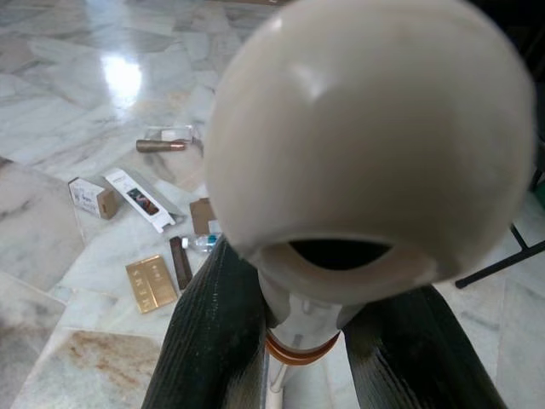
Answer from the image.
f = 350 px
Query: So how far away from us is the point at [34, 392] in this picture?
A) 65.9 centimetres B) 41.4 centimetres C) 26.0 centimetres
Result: A
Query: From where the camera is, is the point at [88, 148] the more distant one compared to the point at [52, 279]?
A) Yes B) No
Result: A
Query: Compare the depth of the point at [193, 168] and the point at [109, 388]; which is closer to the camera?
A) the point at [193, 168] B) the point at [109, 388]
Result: B
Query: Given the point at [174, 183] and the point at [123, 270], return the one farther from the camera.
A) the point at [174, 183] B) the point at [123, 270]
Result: A
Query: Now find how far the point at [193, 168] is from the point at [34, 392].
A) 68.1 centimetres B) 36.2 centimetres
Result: A
